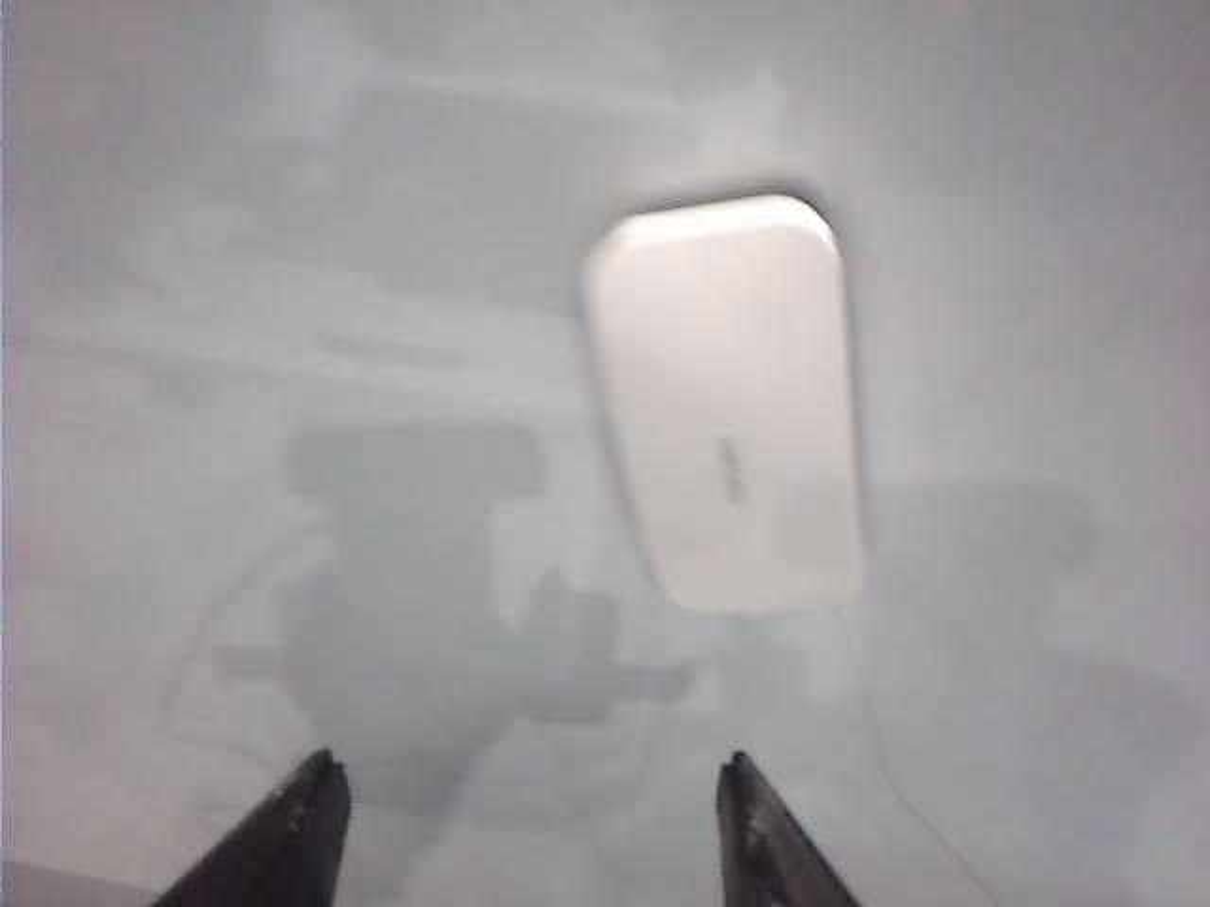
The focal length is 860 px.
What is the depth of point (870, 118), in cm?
20.6
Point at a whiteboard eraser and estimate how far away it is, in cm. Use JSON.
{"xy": [726, 407], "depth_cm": 23.0}
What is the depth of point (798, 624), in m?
0.29
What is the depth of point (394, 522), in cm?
28.9
